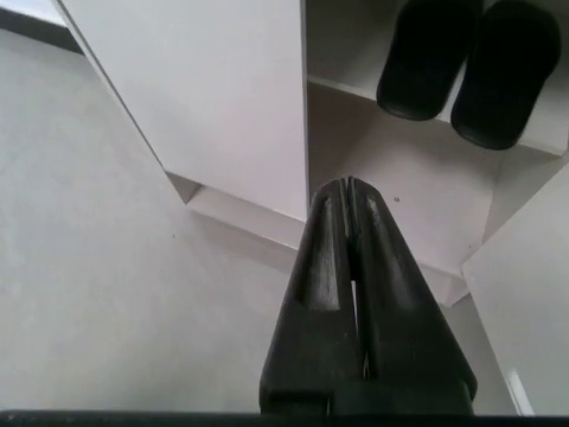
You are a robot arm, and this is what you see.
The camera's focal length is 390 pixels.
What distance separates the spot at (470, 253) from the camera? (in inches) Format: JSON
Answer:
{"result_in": 22.8}
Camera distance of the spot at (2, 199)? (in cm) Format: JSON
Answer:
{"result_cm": 88.1}
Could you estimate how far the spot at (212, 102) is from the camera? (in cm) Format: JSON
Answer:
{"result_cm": 46.5}
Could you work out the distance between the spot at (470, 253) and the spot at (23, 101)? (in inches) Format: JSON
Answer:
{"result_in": 42.0}
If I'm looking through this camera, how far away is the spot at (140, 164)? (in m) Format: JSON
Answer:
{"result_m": 0.890}
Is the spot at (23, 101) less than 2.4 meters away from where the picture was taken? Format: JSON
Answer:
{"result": true}
